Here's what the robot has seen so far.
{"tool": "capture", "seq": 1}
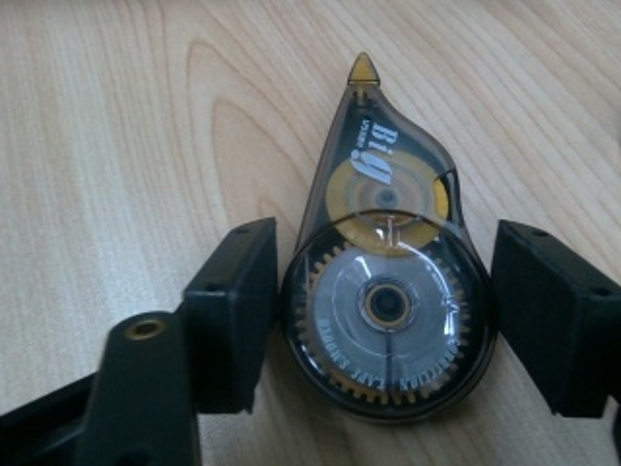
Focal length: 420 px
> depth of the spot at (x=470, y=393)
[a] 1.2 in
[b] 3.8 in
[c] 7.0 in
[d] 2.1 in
[b] 3.8 in
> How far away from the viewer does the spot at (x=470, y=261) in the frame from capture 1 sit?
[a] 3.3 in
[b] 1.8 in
[a] 3.3 in
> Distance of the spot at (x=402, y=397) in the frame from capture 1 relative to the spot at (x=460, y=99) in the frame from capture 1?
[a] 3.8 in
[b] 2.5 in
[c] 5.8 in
[a] 3.8 in
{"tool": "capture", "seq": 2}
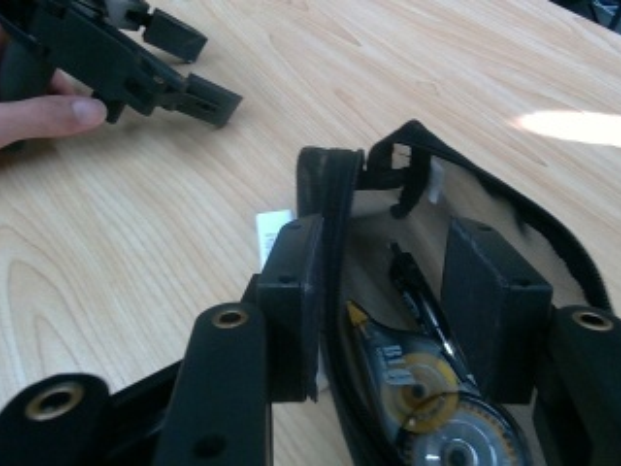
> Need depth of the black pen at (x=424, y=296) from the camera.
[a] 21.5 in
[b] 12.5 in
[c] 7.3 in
[c] 7.3 in
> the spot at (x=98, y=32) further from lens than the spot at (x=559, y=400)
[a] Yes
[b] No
[a] Yes
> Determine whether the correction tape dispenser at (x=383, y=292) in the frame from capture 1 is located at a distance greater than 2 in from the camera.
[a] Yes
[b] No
[a] Yes
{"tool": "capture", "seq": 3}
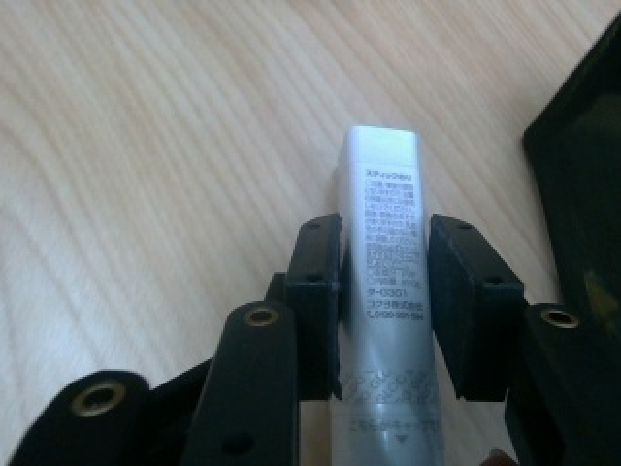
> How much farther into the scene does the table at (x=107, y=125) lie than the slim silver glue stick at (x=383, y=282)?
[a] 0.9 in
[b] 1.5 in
[b] 1.5 in
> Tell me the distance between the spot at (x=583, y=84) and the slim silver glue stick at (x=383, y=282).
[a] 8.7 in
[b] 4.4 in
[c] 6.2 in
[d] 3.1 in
[d] 3.1 in
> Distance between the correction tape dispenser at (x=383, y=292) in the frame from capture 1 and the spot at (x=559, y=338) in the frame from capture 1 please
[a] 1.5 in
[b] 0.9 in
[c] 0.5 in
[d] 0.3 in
[a] 1.5 in
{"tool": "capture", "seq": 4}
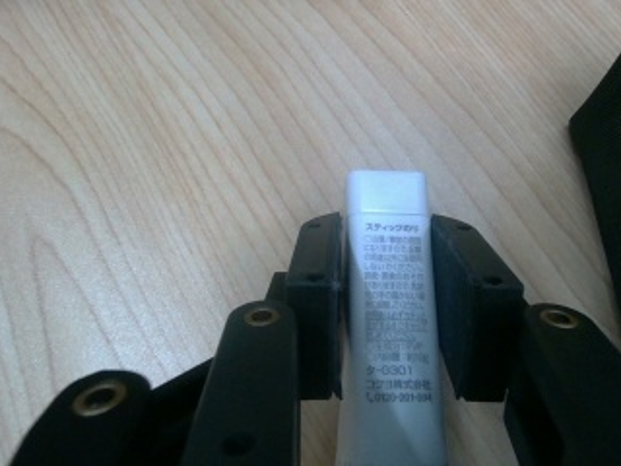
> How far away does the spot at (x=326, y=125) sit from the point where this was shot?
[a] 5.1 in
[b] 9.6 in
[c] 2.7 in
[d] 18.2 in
[a] 5.1 in
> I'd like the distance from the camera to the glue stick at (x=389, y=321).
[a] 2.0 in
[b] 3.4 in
[b] 3.4 in
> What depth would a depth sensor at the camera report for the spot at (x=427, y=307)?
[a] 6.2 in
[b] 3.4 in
[b] 3.4 in
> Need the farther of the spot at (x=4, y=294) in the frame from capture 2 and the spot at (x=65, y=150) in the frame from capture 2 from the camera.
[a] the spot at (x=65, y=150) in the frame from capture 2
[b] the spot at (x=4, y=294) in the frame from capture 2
[a] the spot at (x=65, y=150) in the frame from capture 2
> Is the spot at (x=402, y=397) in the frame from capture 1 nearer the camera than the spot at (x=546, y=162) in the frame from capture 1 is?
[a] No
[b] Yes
[b] Yes
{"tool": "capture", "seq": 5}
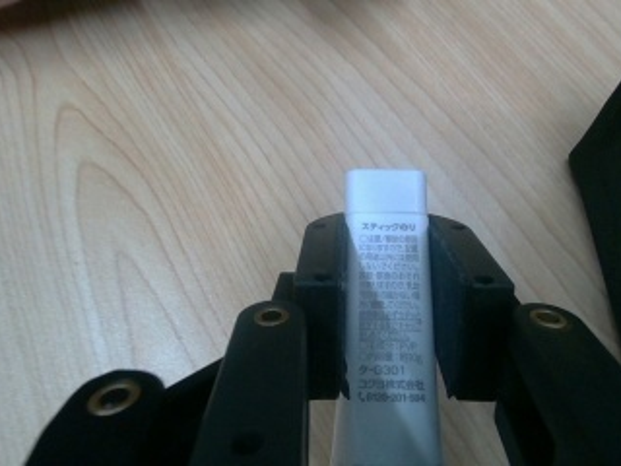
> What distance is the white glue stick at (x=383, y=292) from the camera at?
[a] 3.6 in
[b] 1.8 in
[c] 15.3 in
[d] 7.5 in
[a] 3.6 in
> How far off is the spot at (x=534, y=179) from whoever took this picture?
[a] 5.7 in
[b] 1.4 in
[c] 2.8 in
[a] 5.7 in
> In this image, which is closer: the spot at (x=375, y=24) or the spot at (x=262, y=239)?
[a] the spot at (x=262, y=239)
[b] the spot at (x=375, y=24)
[a] the spot at (x=262, y=239)
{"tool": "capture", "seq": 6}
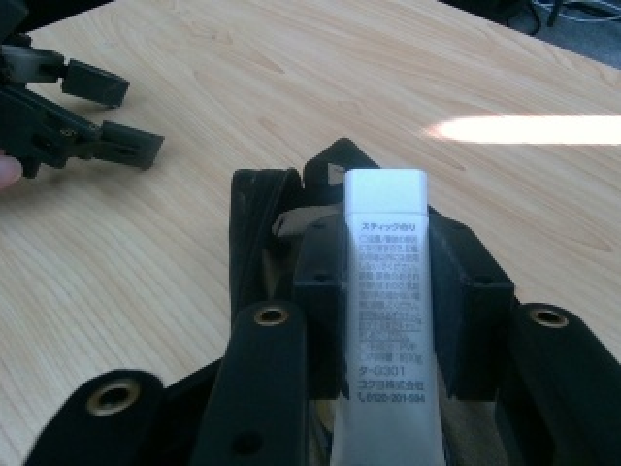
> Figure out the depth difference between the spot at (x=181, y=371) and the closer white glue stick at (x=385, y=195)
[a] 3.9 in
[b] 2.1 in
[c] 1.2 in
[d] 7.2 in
[a] 3.9 in
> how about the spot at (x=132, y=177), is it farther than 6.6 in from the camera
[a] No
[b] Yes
[b] Yes
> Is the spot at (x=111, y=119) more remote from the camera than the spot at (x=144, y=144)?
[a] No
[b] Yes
[b] Yes
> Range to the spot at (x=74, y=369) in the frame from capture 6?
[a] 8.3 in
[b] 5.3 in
[a] 8.3 in
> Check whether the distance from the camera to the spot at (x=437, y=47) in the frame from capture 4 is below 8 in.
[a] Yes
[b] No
[a] Yes
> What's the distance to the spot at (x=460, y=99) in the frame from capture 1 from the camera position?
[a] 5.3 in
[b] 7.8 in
[a] 5.3 in
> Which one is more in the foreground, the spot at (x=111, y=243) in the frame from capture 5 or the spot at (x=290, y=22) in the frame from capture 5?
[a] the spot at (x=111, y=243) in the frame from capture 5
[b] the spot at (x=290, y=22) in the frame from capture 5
[a] the spot at (x=111, y=243) in the frame from capture 5
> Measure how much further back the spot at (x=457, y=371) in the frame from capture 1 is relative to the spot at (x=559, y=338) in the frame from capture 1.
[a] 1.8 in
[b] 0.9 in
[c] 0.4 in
[b] 0.9 in
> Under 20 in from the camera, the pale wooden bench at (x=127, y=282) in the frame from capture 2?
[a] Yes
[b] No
[a] Yes
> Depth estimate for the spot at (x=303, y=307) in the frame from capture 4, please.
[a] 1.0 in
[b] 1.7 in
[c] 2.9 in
[c] 2.9 in
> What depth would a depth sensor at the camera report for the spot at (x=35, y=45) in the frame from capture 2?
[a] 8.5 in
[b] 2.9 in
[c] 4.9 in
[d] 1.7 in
[a] 8.5 in
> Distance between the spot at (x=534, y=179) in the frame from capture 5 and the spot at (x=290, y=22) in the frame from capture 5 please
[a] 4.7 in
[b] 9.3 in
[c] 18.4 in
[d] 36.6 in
[a] 4.7 in
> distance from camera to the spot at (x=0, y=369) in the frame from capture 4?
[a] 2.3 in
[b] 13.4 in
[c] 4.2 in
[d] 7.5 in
[c] 4.2 in
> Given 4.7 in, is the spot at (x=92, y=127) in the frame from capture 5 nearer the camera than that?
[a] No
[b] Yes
[a] No
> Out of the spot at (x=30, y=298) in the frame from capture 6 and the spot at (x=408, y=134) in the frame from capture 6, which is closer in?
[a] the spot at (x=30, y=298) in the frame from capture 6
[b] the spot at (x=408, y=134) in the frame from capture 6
[a] the spot at (x=30, y=298) in the frame from capture 6
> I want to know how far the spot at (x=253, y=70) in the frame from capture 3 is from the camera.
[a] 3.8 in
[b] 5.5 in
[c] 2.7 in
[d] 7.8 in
[b] 5.5 in
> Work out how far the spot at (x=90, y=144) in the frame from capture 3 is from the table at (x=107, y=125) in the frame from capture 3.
0.3 in
